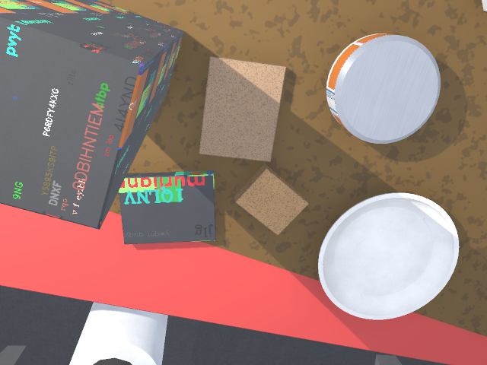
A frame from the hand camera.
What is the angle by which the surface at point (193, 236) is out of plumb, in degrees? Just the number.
90
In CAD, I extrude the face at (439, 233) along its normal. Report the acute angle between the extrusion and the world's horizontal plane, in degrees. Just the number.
59
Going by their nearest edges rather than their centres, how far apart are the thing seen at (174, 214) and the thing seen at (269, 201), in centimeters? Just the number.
1.8
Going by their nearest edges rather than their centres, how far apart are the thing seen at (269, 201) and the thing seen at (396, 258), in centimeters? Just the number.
3.1
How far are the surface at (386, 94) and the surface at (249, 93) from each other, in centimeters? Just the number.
10.8
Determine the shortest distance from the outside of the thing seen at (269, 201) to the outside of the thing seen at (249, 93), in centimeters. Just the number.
0.5
